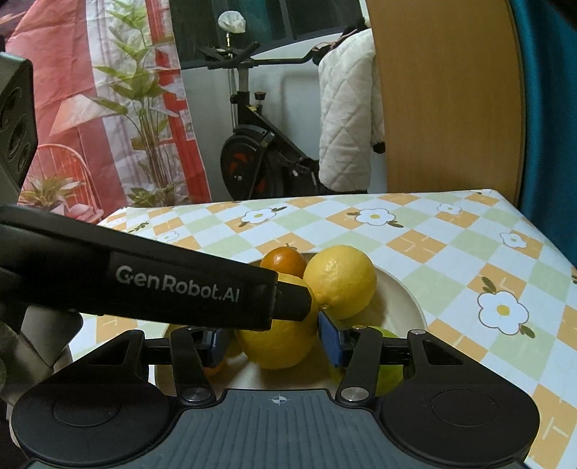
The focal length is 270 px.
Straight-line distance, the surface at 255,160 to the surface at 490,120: 1.061m.
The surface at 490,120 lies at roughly 0.340m from the camera.
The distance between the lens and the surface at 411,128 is 0.470m.
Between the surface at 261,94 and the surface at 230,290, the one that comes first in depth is the surface at 230,290.
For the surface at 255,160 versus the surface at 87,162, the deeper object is the surface at 255,160.
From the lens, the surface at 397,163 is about 0.539m away.
